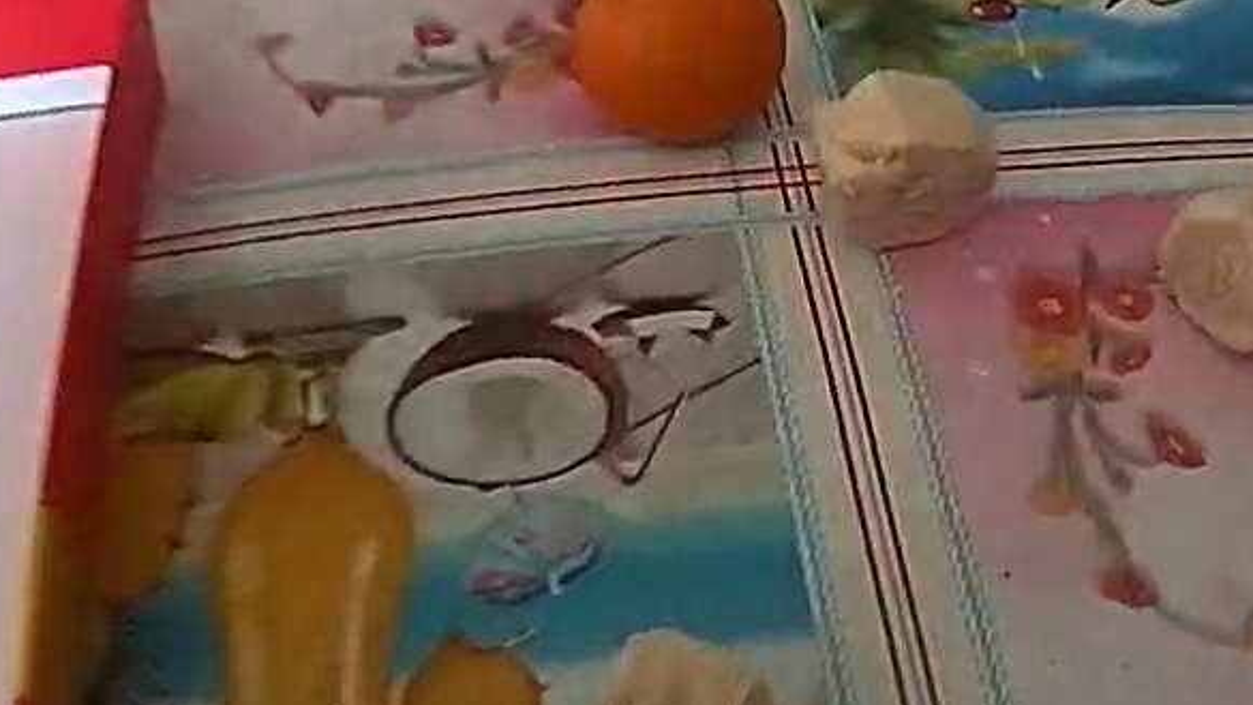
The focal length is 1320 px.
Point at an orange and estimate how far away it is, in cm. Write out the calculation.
Location: (677, 48)
Endpoints: (574, 21), (782, 62)
Apparent span = √((782 − 574)² + (62 − 21)²) = 212 px
Actual span ≈ 3.4 cm
Distance from the camera = focal length × actual span / apparent span = 1320 × 3.4 / 212 = 21.2 cm
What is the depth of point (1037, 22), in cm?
23.9
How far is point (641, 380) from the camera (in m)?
0.19
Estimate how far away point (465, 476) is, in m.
0.18
